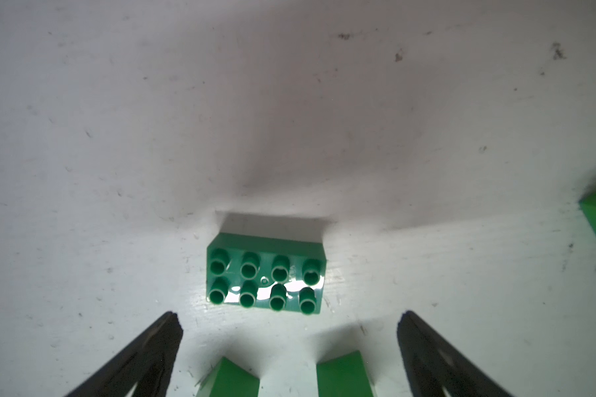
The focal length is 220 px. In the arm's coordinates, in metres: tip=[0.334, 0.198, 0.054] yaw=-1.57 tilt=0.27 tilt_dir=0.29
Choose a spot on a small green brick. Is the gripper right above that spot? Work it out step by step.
Small green brick: pixel (342, 376)
Spot straight below the gripper: (294, 285)
Error right in the image ≈ 0.031 m
Error up in the image ≈ -0.064 m
Image right, in the arm's axes = (cos(yaw), sin(yaw)) = (cos(-1.57), sin(-1.57)) = (0.001, -1.000)
Image up, in the arm's axes = (-sin(yaw), cos(yaw)) = (1.000, 0.001)
Move = error right × image right + error up × image up = 0.031 × (0.001, -1.000) + (-0.064) × (1.000, 0.001) = (-0.064, -0.031) m
Goal = tip + move = (0.334, 0.198) + (-0.064, -0.031) = (0.270, 0.167) m
Distance to move = √((-0.064)² + (-0.031)²) = 0.071 m
Lined up (within 0.02 m)? 0.071 ≥ 0.02, so no
